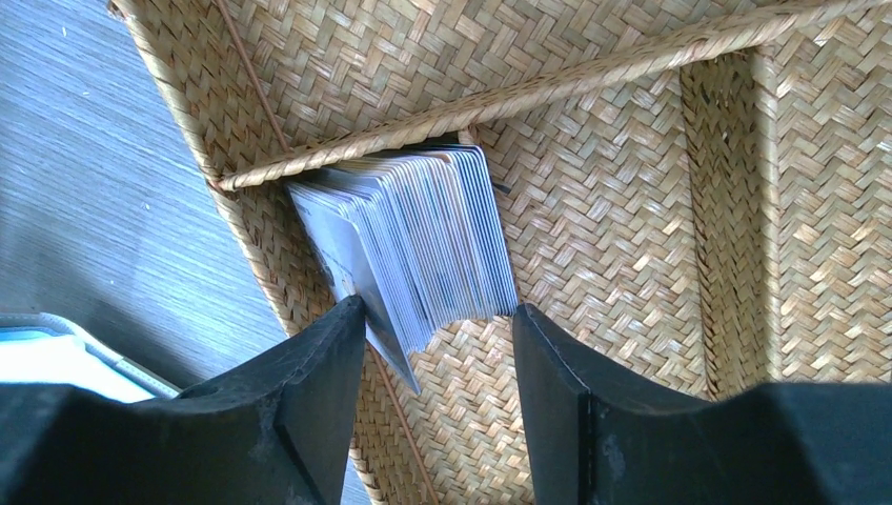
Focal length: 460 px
Q1. The basket located at 680,121 sideways from the fingers: how far? Give it in cm. Answer in JSON. Use signs: + is left.
A1. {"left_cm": -9.8}

Q2. What's the approach-axis offset to the basket located at 680,121 from the fingertips? Give it in cm. Answer in JSON.
A2. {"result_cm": 7.8}

